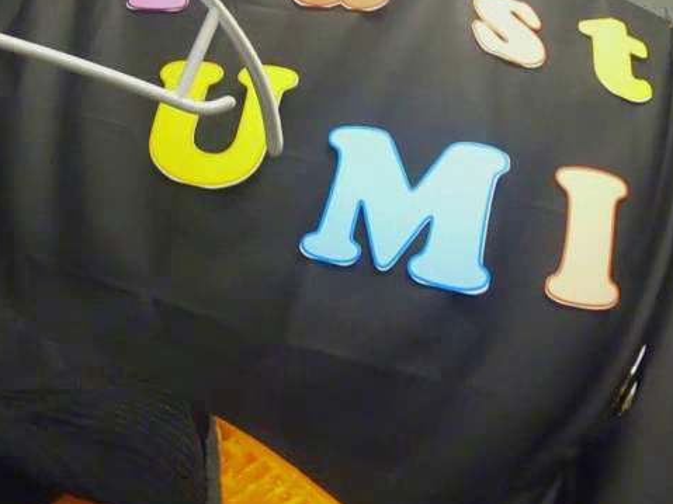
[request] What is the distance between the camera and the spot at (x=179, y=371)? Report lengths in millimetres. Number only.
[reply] 751
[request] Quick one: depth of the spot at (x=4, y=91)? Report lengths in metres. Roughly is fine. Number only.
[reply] 0.76
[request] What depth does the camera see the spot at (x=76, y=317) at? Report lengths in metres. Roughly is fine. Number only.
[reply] 0.78
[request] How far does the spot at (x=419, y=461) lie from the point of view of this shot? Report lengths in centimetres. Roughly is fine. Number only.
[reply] 72
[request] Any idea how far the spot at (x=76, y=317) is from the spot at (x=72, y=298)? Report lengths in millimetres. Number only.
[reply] 47
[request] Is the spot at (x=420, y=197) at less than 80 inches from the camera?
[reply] Yes
